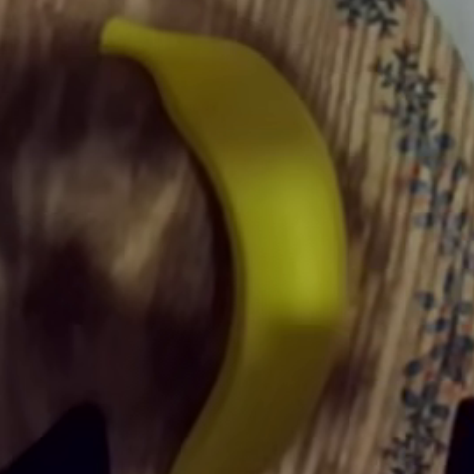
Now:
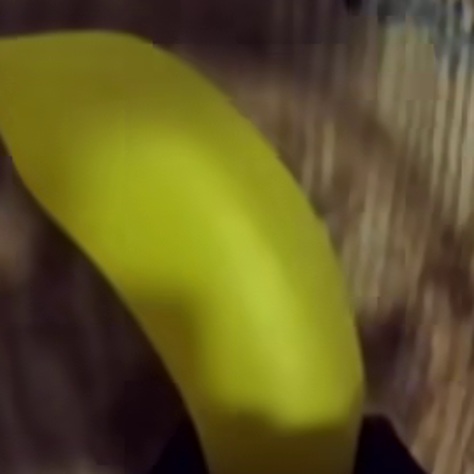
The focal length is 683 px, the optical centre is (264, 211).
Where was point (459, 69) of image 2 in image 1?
[357, 21]
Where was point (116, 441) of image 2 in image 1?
[39, 319]
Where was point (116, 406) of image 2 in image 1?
[43, 283]
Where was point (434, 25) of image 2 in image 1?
out of view
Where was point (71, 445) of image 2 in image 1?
out of view
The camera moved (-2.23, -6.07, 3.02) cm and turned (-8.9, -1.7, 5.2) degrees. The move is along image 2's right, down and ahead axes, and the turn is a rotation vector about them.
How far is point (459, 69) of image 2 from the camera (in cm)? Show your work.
Same point in image 1: (357, 21)
Lens distortion: too large to triangulate
Estimated depth ≈ 17.5 cm
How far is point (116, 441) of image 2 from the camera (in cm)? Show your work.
Same point in image 1: (39, 319)
Lens distortion: too large to triangulate
Estimated depth ≈ 19.2 cm
